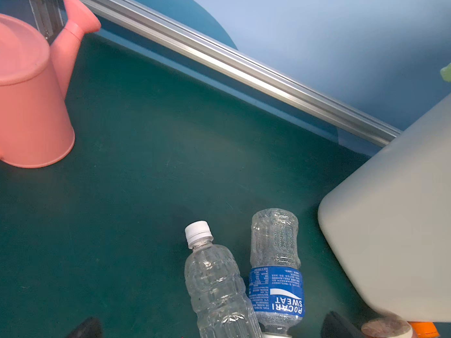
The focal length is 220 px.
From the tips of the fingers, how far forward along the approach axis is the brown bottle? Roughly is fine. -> Roughly 10 cm.
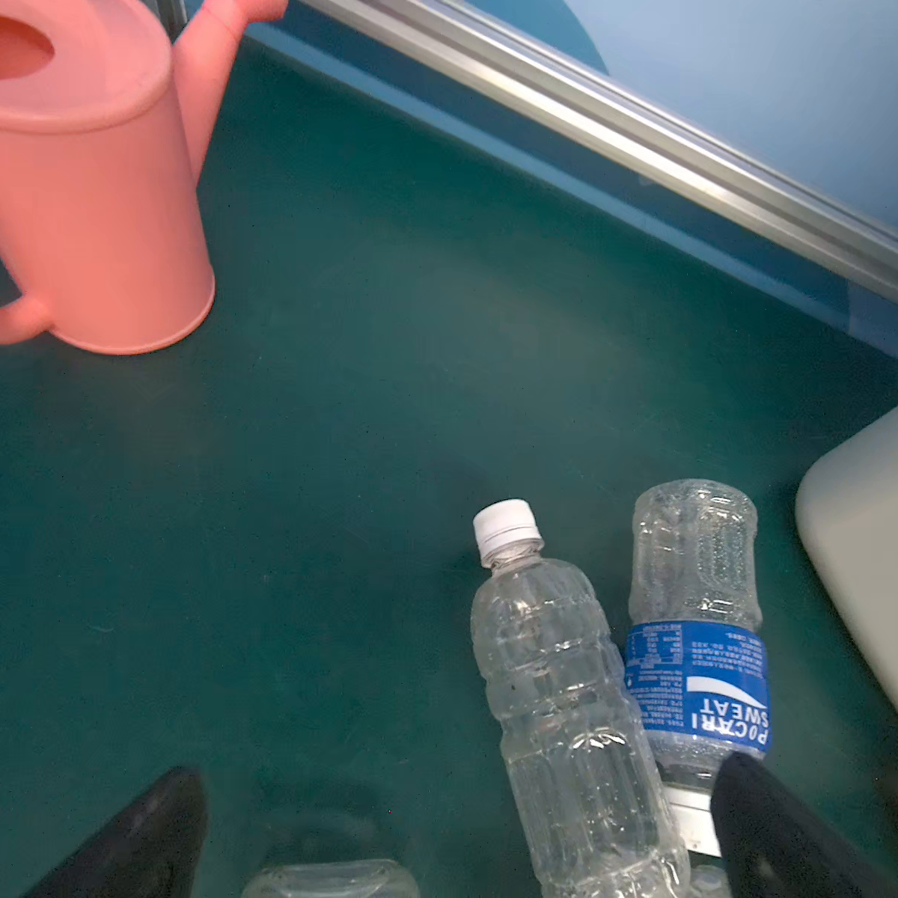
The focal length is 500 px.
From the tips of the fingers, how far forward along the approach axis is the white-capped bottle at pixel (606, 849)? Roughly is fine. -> Roughly 4 cm.
